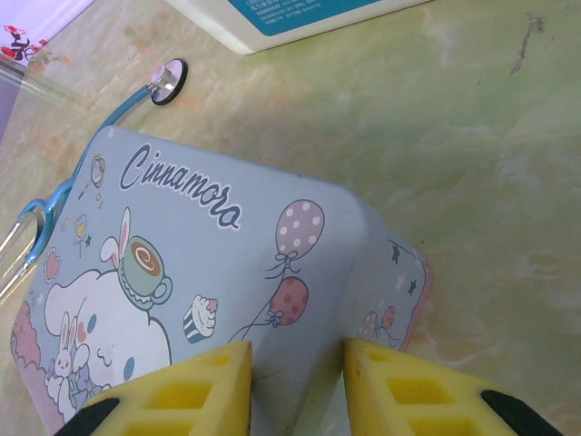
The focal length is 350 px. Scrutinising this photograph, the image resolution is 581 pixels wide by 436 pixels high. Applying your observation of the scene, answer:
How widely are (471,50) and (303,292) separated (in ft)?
0.479

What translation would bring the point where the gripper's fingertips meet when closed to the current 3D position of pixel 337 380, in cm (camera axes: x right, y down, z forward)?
(1.0, 0.7, 0.1)

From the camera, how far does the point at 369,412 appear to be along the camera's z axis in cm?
6.6

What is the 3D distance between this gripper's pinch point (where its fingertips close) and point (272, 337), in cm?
0.9

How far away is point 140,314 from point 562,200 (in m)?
0.159

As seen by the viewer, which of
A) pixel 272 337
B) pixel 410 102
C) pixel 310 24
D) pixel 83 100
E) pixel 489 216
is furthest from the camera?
pixel 83 100

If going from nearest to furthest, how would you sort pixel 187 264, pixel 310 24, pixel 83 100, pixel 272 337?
pixel 272 337
pixel 187 264
pixel 310 24
pixel 83 100

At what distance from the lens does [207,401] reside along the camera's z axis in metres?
0.063

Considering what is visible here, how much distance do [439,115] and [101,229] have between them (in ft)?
0.532

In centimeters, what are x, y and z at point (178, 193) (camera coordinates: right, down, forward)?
(-4.2, -0.9, 12.9)

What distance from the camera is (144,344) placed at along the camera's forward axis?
0.121m

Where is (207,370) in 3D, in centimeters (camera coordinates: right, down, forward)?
(-1.8, 3.2, 7.5)

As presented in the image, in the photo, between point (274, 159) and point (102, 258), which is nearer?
point (102, 258)

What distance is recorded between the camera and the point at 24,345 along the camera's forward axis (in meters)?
0.172

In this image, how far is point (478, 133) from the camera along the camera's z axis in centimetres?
15.1

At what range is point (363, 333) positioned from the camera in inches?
3.95

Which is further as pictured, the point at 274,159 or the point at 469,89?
the point at 274,159

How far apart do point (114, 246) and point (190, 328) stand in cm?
6.0

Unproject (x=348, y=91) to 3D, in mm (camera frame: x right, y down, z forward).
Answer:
(31, -71, 198)

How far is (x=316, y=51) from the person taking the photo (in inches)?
8.70

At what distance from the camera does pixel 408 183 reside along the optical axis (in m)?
0.163

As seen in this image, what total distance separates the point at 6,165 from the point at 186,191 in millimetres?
582

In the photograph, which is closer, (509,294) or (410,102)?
(509,294)

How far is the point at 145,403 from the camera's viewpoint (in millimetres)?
64

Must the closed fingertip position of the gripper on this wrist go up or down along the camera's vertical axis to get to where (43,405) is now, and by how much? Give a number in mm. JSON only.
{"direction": "down", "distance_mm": 43}

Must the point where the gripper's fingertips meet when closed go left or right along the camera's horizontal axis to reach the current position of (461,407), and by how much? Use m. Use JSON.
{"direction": "right", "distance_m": 0.027}

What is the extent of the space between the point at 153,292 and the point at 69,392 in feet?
0.201
